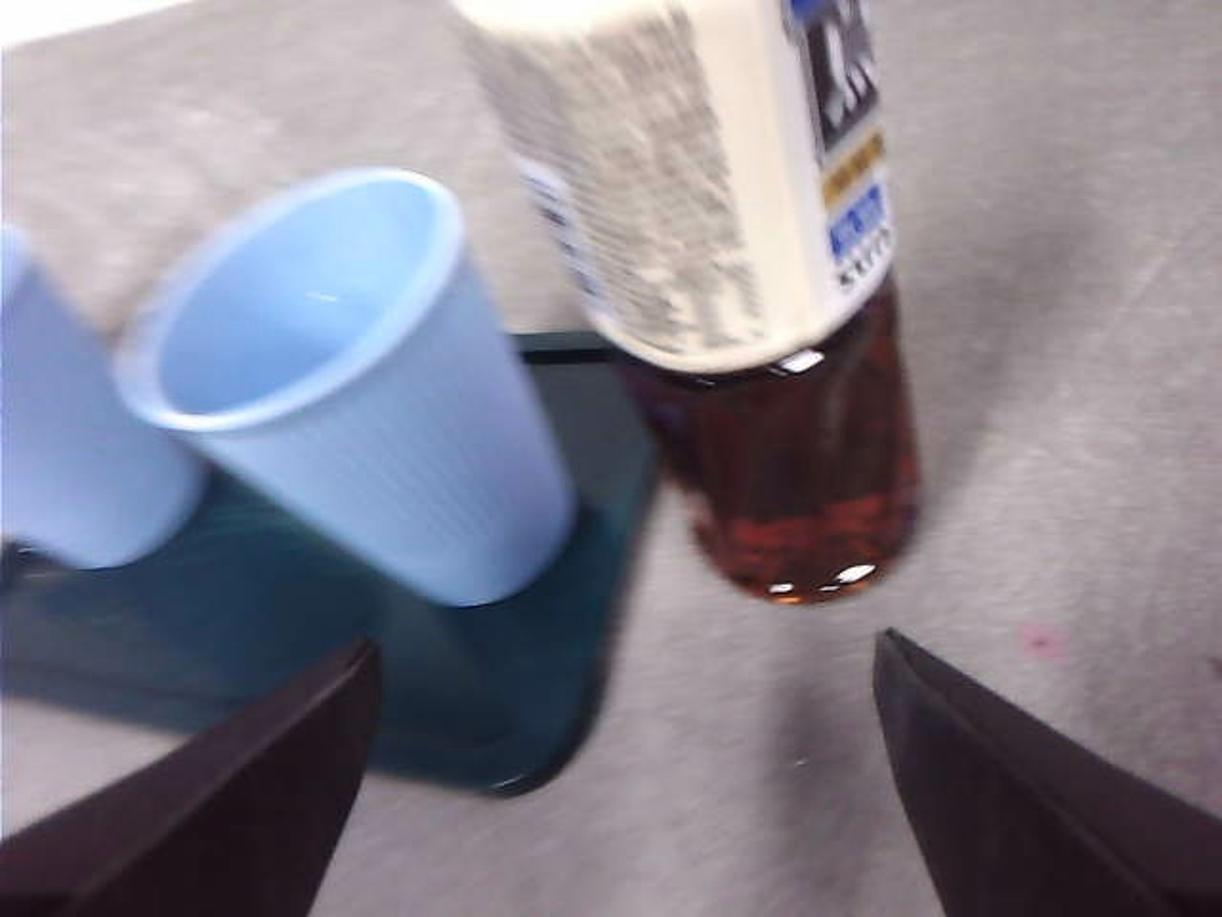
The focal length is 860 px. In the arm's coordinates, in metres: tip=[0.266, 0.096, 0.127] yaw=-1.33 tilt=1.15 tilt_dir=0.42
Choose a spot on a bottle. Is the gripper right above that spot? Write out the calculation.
Bottle: at (694, 138)
Where the gripper would land: (795, 882)
Gap right in the image ≈ 0.026 m (measured in the arm's xy plane; from this camera angle, the point appears left of the landing spot)
Gap up in the image ≈ 0.049 m
Image right, in the arm's axes = (cos(yaw), sin(yaw)) = (cos(-1.33), sin(-1.33)) = (0.238, -0.971)
Image up, in the arm's axes = (-sin(yaw), cos(yaw)) = (0.971, 0.238)
Move = gap right × image right + gap up × image up = 0.026 × (0.238, -0.971) + 0.049 × (0.971, 0.238) = (0.054, -0.014) m
Goal = tip + move = (0.266, 0.096) + (0.054, -0.014) = (0.320, 0.082) m
Distance to move = √(0.054² + (-0.014)²) = 0.056 m
Lined up (within 0.02 m)? 0.056 ≥ 0.02, so no
